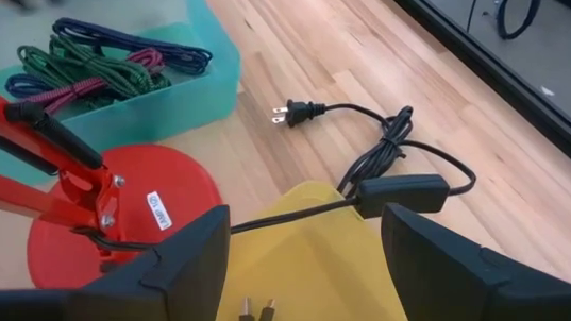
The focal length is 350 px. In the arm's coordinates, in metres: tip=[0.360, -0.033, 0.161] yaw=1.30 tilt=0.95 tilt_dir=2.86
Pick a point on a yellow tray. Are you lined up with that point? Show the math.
Yellow tray: at (300, 233)
Spot straight below the gripper: (287, 314)
Error right in the image: about 0.011 m
Error up in the image: about 0.062 m
Image right, in the arm's axes = (cos(yaw), sin(yaw)) = (cos(1.30), sin(1.30)) = (0.267, 0.964)
Image up, in the arm's axes = (-sin(yaw), cos(yaw)) = (-0.964, 0.267)
Move = error right * image right + error up * image up = 0.011 * (0.267, 0.964) + 0.062 * (-0.964, 0.267) = (-0.057, 0.027) m
Target = tip + move = (0.360, -0.033) + (-0.057, 0.027) = (0.303, -0.006) m
Distance to move = sqrt((-0.057)^2 + 0.027^2) = 0.063 m
Lined up (within 0.02 m)? 0.063 >= 0.02, so no
